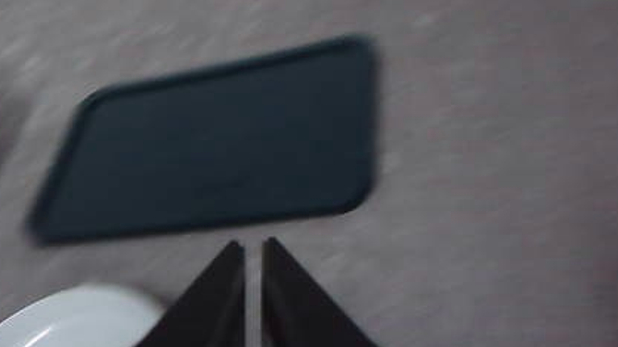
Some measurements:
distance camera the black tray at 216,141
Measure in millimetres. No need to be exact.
486
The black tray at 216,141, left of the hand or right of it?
left
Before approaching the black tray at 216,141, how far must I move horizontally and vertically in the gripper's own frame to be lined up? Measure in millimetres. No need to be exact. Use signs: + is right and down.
[-24, 130]
